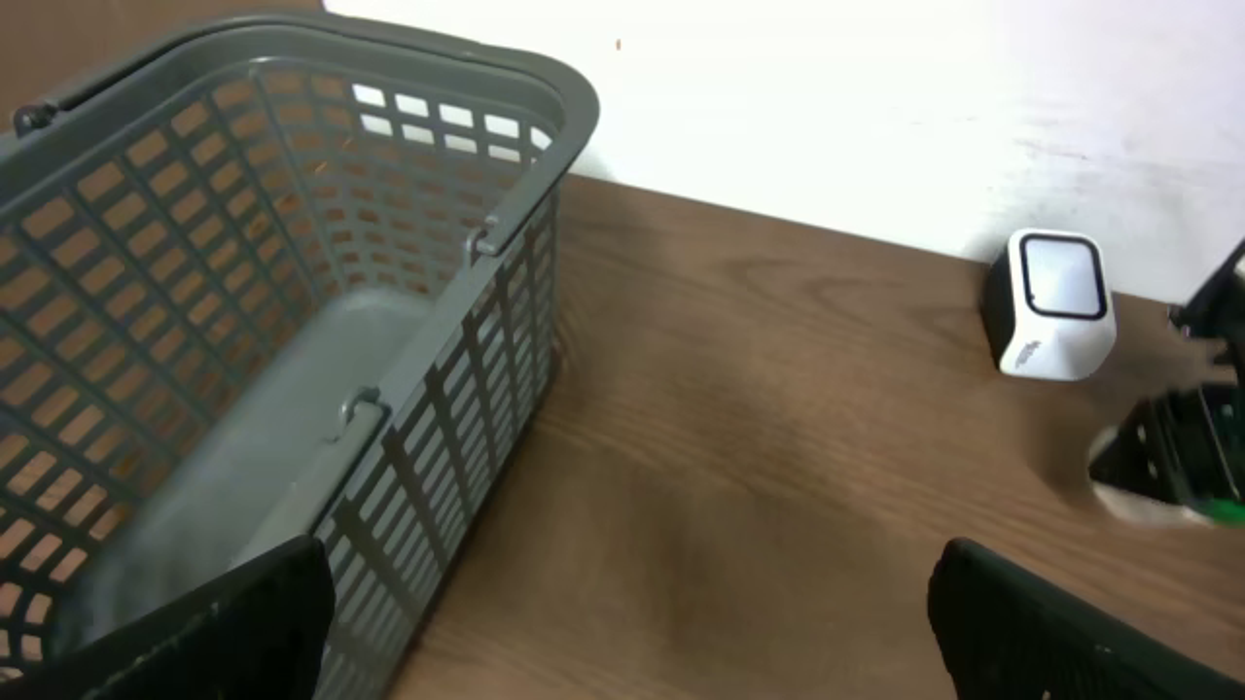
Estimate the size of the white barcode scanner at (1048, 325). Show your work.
Actual size ≈ 13.7 cm
Edges: (1048, 230), (1048, 378)
Size in the image = 378 − 230 = 148 px
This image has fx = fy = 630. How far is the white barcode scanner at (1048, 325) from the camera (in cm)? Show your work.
Distance = focal length × actual size ÷ size in the image = 630 × 13.7 ÷ 148 = 58.3 cm
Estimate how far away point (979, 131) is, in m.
0.588
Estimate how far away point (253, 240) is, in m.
0.491
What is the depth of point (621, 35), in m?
0.632
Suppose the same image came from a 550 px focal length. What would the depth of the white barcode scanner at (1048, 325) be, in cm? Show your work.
Distance = focal length × actual size ÷ size in the image = 550 × 13.7 ÷ 148 = 50.9 cm
